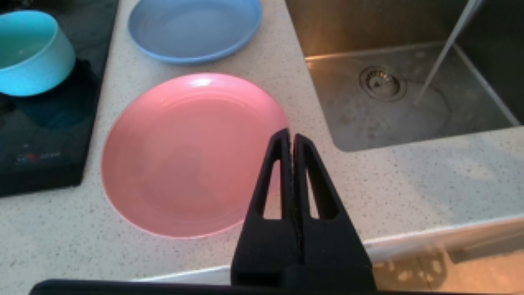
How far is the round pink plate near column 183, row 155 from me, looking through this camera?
30.6 cm.
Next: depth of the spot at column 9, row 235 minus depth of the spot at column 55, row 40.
-6.5 cm.
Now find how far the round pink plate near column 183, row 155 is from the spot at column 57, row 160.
15.0 cm.
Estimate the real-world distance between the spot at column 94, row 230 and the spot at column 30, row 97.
22.8 cm.
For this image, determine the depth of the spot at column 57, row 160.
30.9 cm.
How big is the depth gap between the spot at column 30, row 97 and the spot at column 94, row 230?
8.9 cm.
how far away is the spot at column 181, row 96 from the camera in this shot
34.0 cm.
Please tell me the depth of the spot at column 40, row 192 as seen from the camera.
29.1 cm.
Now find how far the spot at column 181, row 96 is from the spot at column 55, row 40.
17.3 cm.
